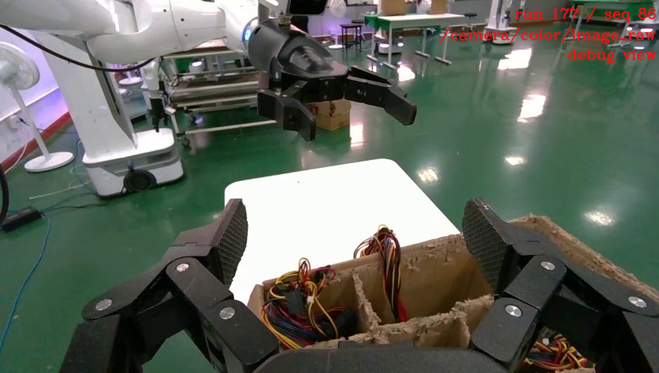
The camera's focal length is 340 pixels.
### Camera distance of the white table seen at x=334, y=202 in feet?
3.2 ft

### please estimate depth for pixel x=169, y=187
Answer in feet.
8.2 ft

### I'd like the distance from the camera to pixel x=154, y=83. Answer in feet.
7.1 ft

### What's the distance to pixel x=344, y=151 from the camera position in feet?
9.5 ft

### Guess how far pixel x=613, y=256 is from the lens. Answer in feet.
5.8 ft

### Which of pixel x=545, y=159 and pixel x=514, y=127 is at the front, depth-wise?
pixel x=545, y=159

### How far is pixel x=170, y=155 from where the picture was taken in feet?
8.0 ft

